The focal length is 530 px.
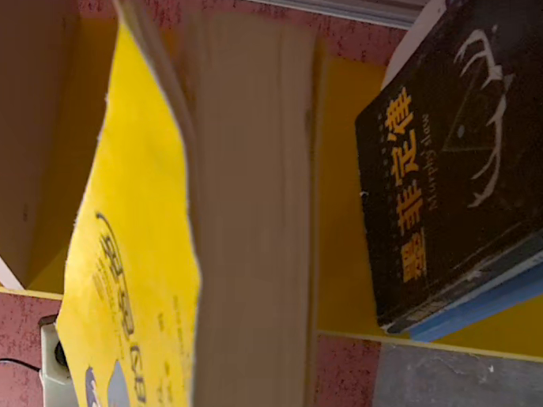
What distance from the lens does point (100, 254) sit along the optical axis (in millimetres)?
135

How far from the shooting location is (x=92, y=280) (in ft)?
0.482

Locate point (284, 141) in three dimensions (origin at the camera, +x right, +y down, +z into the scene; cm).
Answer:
(0.1, -0.7, 7.6)

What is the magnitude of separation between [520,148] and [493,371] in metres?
0.325

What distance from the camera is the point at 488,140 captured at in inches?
10.45

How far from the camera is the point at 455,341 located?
1.168 ft

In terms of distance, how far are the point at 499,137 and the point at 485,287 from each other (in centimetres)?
6.6

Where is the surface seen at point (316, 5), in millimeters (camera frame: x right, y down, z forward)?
(56, -251, 799)

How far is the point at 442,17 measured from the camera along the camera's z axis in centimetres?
32.5

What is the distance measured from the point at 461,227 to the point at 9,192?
0.229 metres

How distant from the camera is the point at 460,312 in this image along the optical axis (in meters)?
0.299

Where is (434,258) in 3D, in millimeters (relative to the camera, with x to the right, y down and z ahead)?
(86, 30, 297)

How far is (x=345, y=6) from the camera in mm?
800

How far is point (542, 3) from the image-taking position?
24.4 centimetres

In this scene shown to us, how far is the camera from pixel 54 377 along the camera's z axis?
28.8 centimetres
